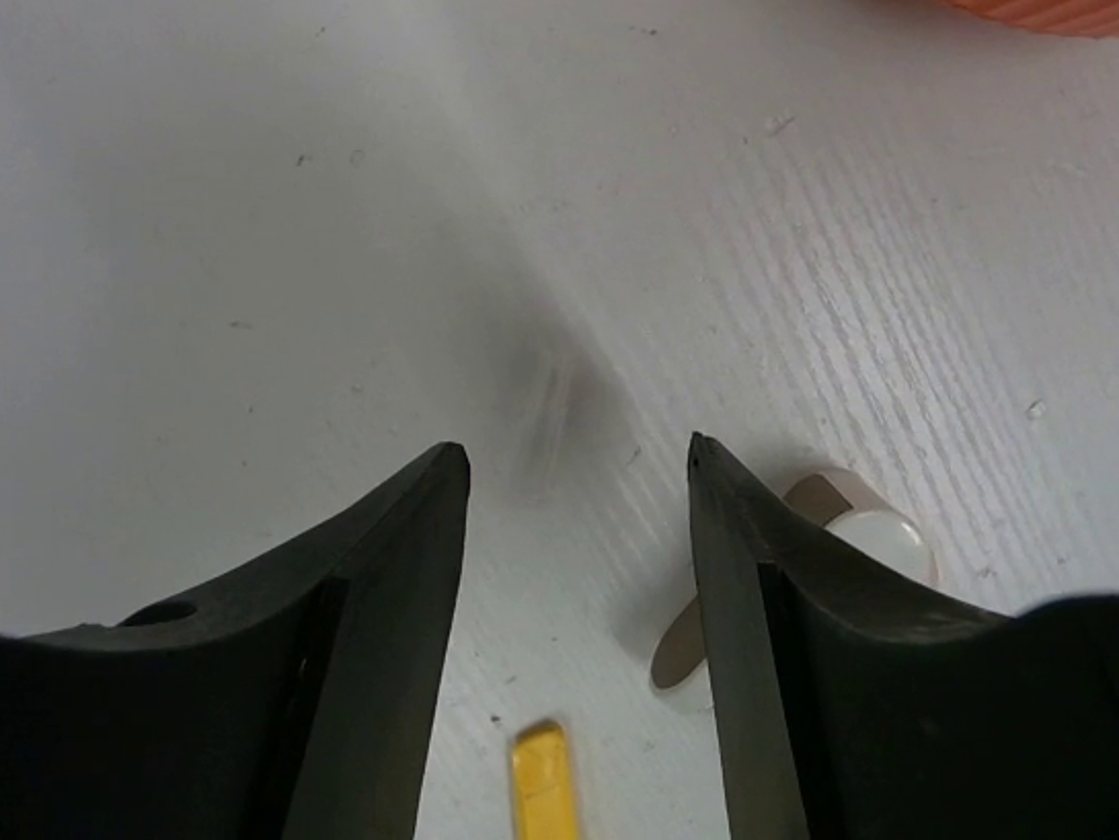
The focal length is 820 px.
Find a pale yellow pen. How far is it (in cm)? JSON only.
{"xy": [541, 756], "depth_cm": 19.3}
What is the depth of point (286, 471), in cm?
18.4
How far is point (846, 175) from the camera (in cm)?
17.8
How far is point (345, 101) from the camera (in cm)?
17.3
